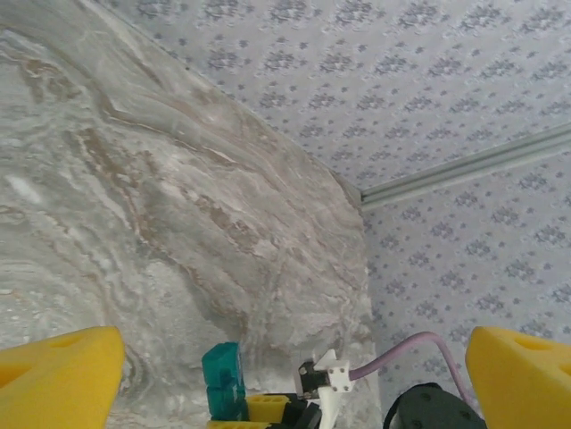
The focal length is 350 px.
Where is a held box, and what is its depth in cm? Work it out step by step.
Position in the image: (223, 381)
Edge pixels: (206, 386), (243, 380)
Apparent span = √((243 - 206)² + (386 - 380)²) = 37 px
True span ≈ 3.5 cm
Depth = focal length · true span / apparent span = 350 · 3.5 / 37 = 33.1 cm
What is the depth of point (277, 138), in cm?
65.6
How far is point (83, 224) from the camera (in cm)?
34.5
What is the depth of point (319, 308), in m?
0.624
